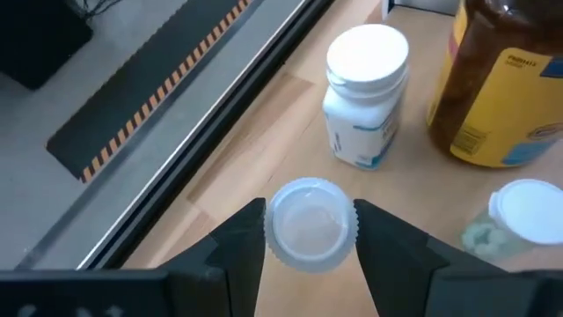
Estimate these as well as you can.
Across, is the white cap @ 311,218 bigger than 0.02 metres? True or false?
true
Could you estimate how far the white cap @ 311,218 is from the camera?
0.099 metres
